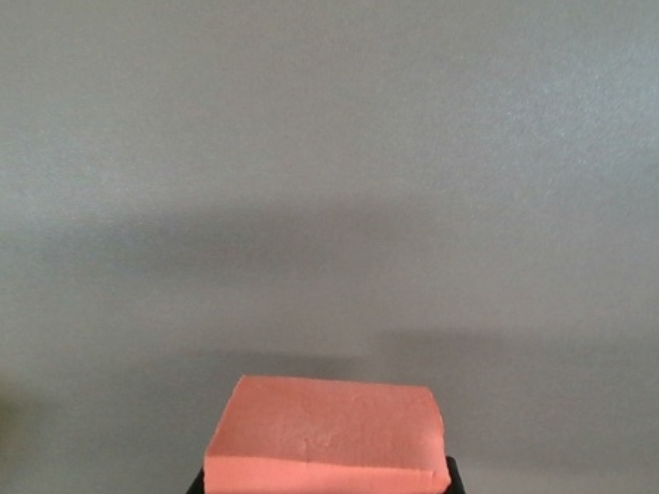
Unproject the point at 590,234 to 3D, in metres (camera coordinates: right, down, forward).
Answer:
(0.110, -0.005, 0.233)

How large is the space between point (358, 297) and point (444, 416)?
67mm

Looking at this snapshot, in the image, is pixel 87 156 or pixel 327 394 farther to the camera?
pixel 87 156

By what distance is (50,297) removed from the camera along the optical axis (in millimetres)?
263

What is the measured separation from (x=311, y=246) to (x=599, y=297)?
125mm

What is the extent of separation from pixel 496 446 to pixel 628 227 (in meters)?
0.112

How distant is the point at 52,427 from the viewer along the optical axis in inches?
10.61

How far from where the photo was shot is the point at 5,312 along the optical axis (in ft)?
0.874

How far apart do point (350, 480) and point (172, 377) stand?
156mm

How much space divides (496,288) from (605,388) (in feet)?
0.217

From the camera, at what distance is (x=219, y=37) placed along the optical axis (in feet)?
0.793

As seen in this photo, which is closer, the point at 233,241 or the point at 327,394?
the point at 327,394

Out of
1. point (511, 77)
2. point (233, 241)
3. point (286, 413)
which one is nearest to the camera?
point (286, 413)

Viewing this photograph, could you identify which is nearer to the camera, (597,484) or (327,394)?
(327,394)

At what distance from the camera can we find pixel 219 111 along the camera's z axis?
245 mm

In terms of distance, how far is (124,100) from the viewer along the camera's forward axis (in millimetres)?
249

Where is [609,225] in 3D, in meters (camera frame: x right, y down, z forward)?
(0.117, -0.009, 0.231)

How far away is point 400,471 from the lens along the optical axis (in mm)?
124

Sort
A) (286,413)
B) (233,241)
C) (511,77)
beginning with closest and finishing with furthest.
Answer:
(286,413) < (511,77) < (233,241)

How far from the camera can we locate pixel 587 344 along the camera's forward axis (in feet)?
0.779

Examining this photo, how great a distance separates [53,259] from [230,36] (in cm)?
12.5

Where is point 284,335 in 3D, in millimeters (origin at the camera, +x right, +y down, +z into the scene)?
(-20, 40, 253)

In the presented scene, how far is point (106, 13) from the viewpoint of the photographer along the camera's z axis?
0.246m
